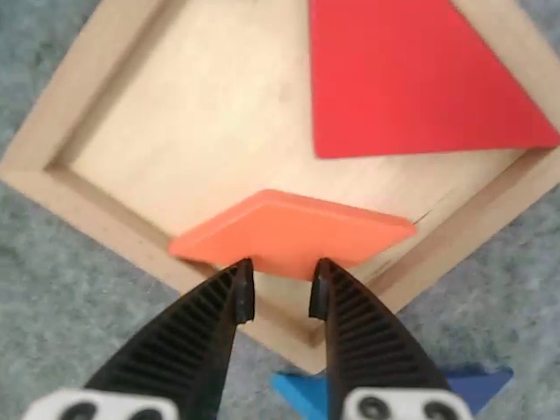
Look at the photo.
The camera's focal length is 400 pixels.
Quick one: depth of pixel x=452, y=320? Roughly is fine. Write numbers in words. One hundred forty-five millimetres
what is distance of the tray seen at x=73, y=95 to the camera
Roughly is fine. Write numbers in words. One hundred ten millimetres
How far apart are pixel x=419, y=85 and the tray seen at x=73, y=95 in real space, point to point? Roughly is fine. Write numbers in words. Ninety-four millimetres
